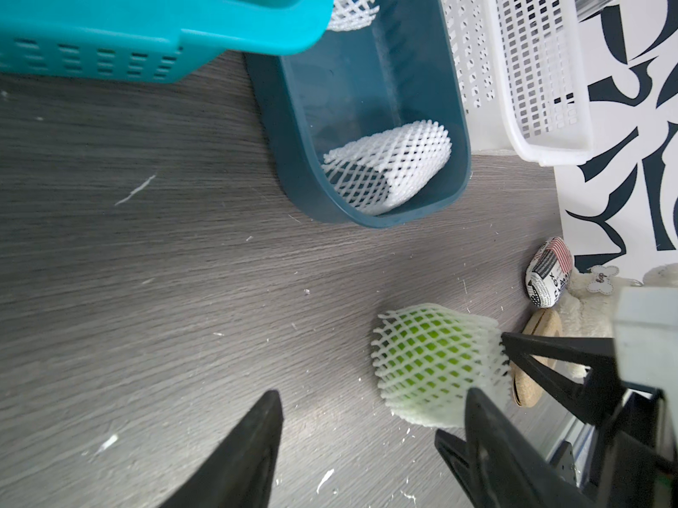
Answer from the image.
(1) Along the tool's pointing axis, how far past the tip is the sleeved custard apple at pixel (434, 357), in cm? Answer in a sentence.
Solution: The remaining forward travel before the fingers are even with the sleeved custard apple at pixel (434, 357) is 9.0 cm.
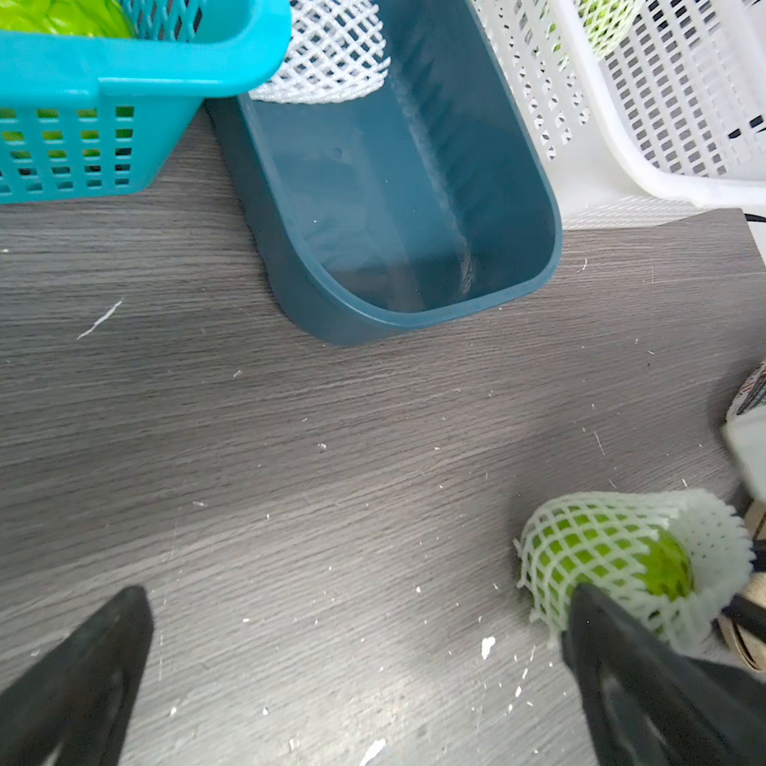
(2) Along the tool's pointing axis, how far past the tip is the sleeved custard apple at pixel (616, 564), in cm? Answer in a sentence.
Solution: The remaining forward travel before the fingers are even with the sleeved custard apple at pixel (616, 564) is 7.1 cm.
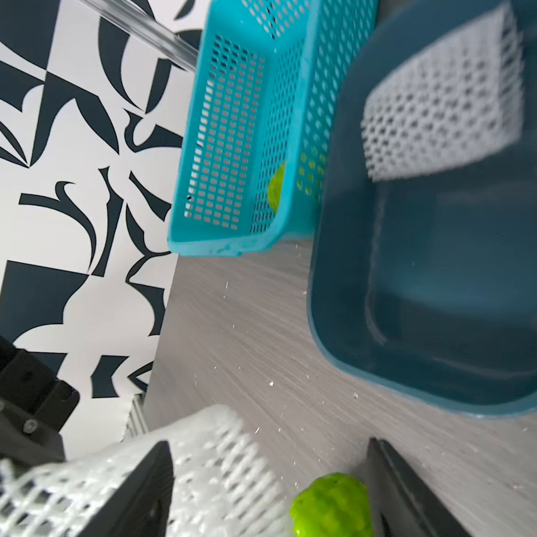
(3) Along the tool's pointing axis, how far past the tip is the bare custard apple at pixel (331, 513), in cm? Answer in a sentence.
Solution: The remaining forward travel before the fingers are even with the bare custard apple at pixel (331, 513) is 6.0 cm.
